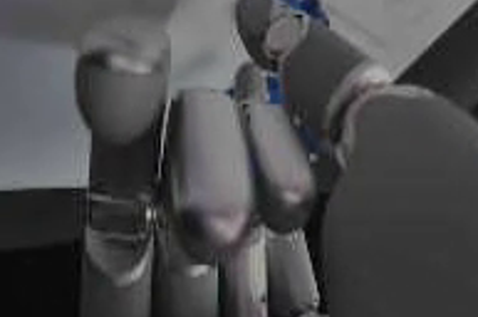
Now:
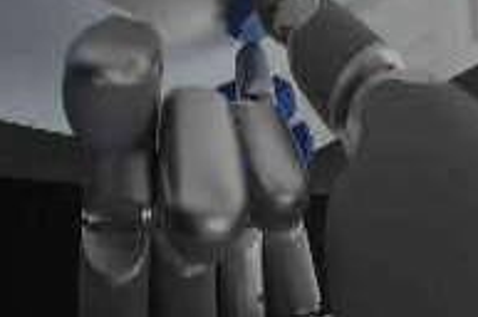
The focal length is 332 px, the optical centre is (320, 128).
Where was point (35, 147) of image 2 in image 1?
[68, 208]
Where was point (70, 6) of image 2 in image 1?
[62, 68]
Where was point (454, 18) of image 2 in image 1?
out of view
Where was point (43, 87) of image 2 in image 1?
[59, 149]
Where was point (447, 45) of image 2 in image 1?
out of view
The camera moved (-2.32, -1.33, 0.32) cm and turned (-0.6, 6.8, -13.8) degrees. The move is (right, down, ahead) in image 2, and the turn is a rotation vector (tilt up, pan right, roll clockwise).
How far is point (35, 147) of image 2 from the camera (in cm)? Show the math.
Same point in image 1: (68, 208)
Lens distortion: too large to triangulate
Estimated depth ≈ 17.5 cm
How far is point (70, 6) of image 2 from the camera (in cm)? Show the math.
Same point in image 1: (62, 68)
Lens distortion: too large to triangulate
Estimated depth ≈ 9.9 cm
